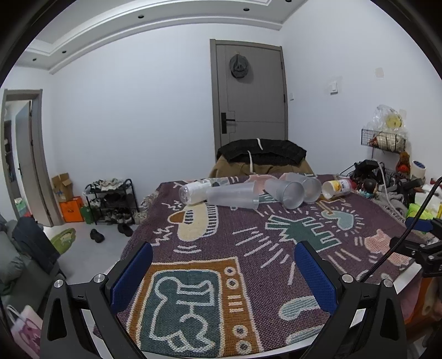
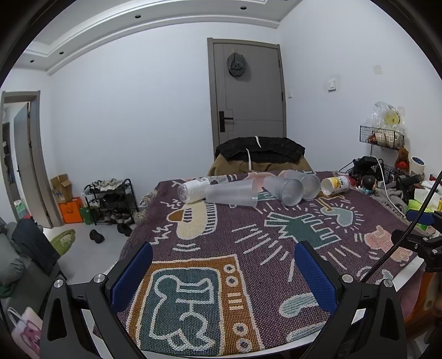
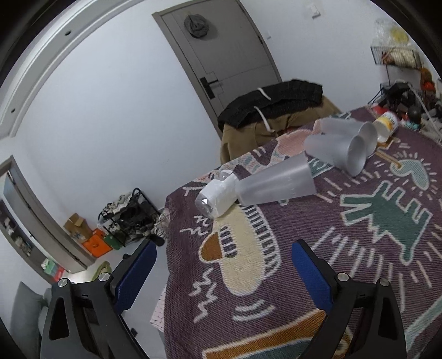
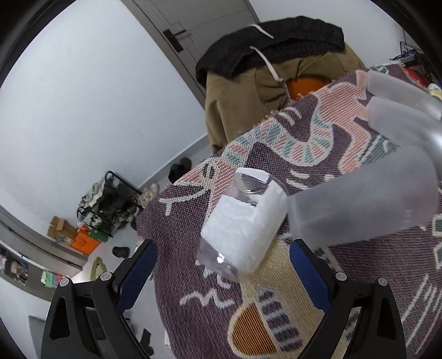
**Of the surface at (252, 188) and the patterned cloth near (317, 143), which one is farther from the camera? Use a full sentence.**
Comparing the surface at (252, 188) and the patterned cloth near (317, 143), the more distant object is the patterned cloth near (317, 143).

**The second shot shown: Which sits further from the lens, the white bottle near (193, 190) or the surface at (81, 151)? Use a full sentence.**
Of the surface at (81, 151) and the white bottle near (193, 190), the camera is farther from the surface at (81, 151).

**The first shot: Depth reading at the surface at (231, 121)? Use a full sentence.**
The surface at (231, 121) lies at roughly 1.77 metres from the camera.

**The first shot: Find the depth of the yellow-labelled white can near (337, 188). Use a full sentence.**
The distance from the camera to the yellow-labelled white can near (337, 188) is 0.50 metres.

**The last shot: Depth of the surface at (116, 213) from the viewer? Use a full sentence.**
From the lens, the surface at (116, 213) is about 1.48 metres away.

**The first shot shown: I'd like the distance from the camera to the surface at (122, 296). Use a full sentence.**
The camera sees the surface at (122, 296) at a depth of 0.06 metres.

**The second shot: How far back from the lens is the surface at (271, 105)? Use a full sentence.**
Along the camera's viewing axis, the surface at (271, 105) is 1.75 metres out.

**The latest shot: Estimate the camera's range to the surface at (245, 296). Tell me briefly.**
The surface at (245, 296) sits 0.16 metres from the camera.

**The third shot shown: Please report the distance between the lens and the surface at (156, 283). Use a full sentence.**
The camera is separated from the surface at (156, 283) by 1.24 metres.

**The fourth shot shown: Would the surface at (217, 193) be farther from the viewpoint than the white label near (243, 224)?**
yep

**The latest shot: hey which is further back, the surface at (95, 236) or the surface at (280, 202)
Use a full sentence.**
Given the surface at (95, 236) and the surface at (280, 202), the farther one from the lens is the surface at (95, 236).

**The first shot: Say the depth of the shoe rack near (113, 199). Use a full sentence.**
Along the camera's viewing axis, the shoe rack near (113, 199) is 1.70 metres out.

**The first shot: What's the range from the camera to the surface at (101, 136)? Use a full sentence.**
From the look of it, the surface at (101, 136) is 1.60 metres from the camera.

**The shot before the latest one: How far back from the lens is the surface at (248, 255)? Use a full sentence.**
The range from the camera to the surface at (248, 255) is 0.27 metres.

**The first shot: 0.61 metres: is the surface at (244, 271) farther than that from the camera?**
nope

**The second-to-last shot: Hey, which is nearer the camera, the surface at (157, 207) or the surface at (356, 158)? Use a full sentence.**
In the depth comparison of the surface at (157, 207) and the surface at (356, 158), the closer one is the surface at (356, 158).

